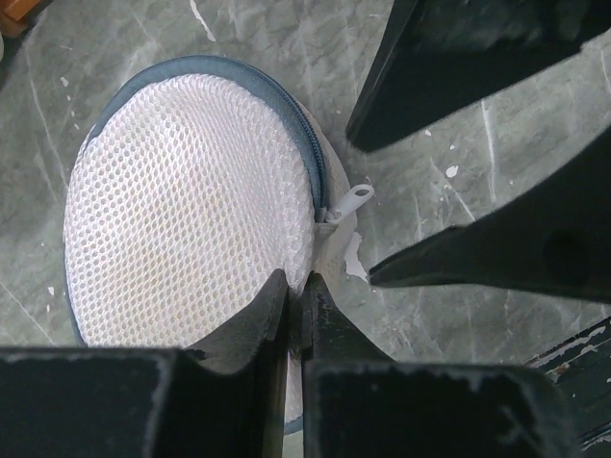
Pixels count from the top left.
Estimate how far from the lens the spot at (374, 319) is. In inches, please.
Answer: 10.8 in
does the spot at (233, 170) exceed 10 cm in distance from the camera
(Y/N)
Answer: Y
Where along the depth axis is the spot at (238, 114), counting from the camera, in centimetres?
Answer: 15.9 cm
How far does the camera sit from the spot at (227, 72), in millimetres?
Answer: 160 mm
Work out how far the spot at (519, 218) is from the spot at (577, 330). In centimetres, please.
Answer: 24.9 cm
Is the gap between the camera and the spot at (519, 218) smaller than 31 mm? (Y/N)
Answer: N
